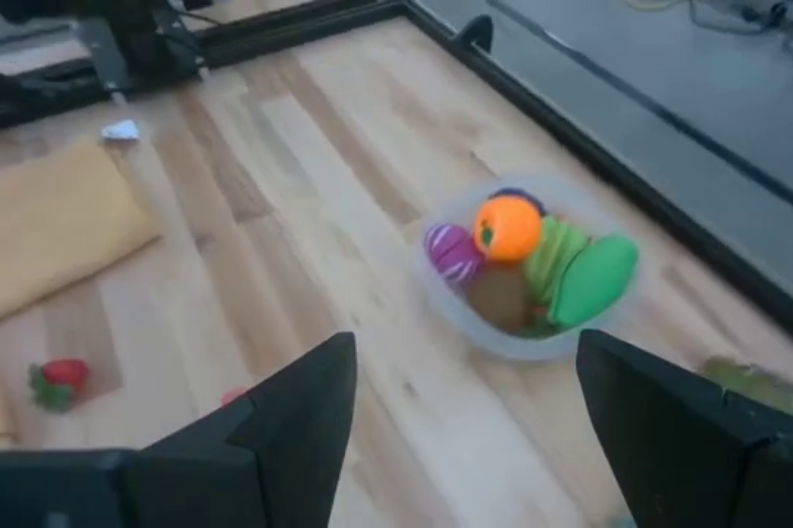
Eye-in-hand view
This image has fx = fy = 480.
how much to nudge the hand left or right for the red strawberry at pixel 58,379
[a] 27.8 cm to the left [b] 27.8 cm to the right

a

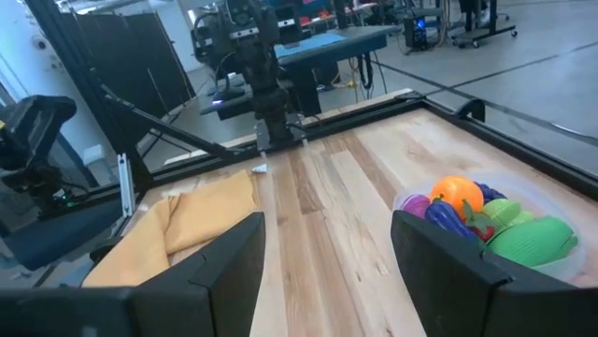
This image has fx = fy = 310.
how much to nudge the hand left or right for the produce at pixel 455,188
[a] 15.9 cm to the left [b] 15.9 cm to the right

b

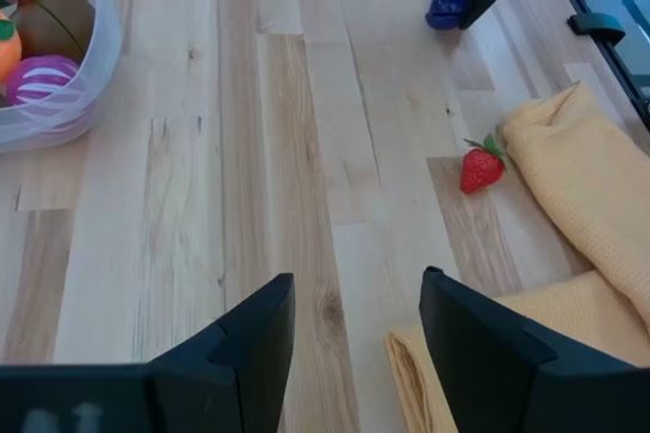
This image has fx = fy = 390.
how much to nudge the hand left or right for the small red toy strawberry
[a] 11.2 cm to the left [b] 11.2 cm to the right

b

